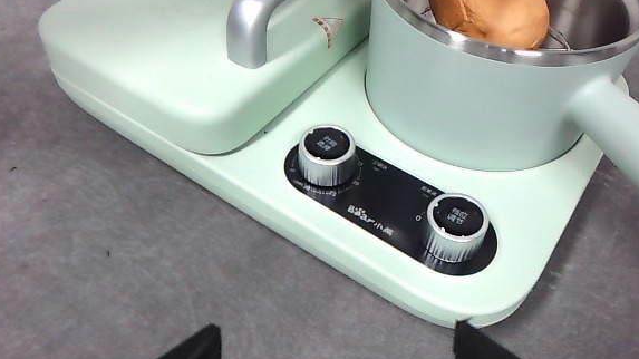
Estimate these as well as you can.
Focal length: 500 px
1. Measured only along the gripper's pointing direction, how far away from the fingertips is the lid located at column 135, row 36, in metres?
approx. 0.23 metres
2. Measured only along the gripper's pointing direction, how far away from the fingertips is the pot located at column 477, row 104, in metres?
approx. 0.17 metres
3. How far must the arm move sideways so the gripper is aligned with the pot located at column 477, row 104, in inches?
right by 3 inches
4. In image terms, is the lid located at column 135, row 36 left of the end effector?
yes
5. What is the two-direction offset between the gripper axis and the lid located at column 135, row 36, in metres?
left by 0.13 metres, up by 0.06 metres
